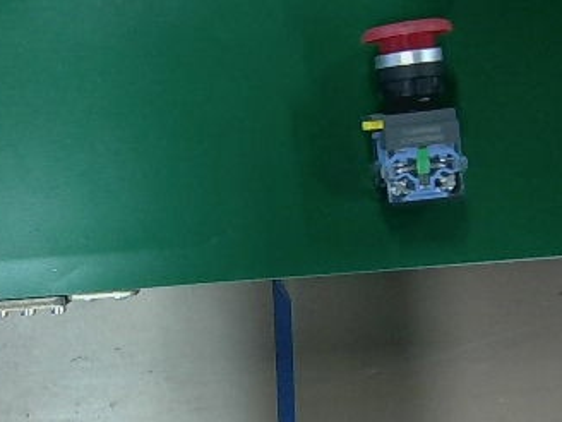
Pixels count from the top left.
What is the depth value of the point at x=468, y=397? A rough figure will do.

about 46 cm

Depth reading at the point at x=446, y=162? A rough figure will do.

about 36 cm

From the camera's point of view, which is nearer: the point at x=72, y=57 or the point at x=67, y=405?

the point at x=72, y=57

